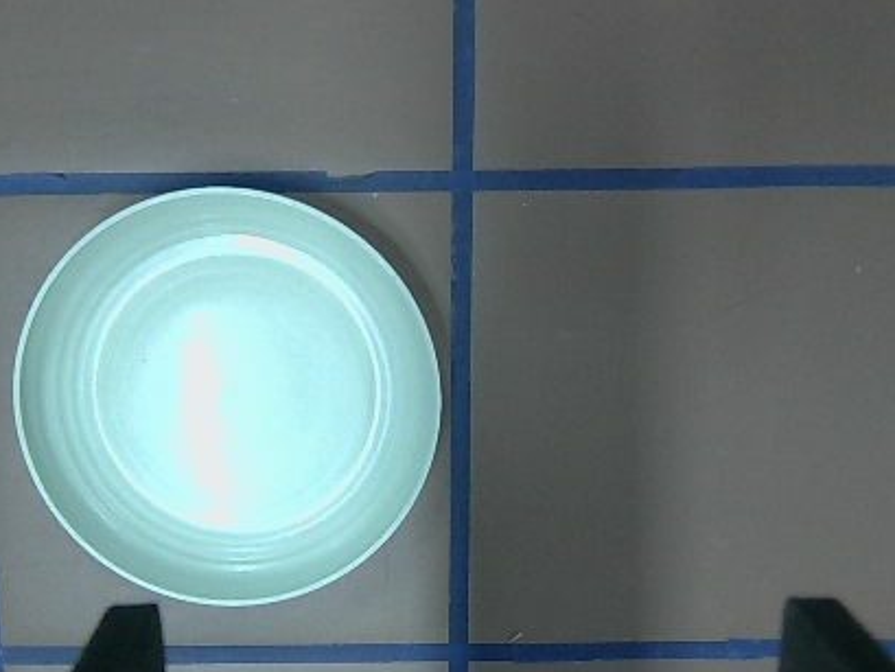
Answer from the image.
The left-right offset of the plate @ (230, 381) with respect to the end effector is ten centimetres to the left.
From the viewpoint of this photo, the plate @ (230, 381) is forty-nine centimetres away.
